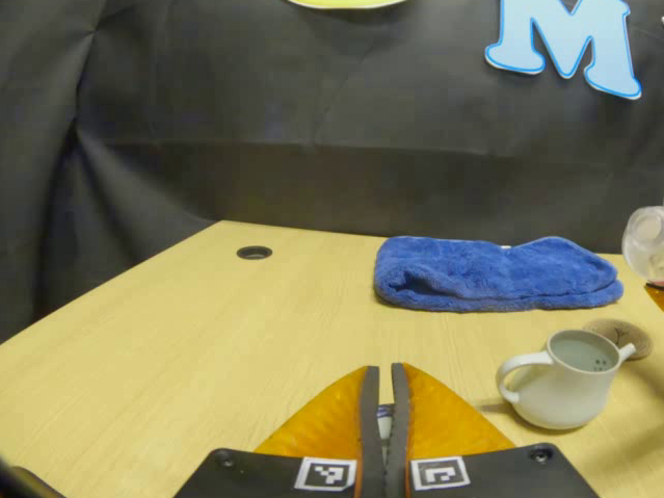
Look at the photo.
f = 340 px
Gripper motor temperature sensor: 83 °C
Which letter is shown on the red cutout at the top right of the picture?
The cutout is light blue; it shows an M.
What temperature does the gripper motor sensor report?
83 °C
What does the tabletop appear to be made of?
The tabletop appears to be made of light-coloured wood or a wood-effect laminate.
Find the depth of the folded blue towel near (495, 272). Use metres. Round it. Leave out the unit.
0.42
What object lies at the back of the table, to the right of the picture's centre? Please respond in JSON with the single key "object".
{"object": "towel"}
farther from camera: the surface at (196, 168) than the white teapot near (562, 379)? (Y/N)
Y
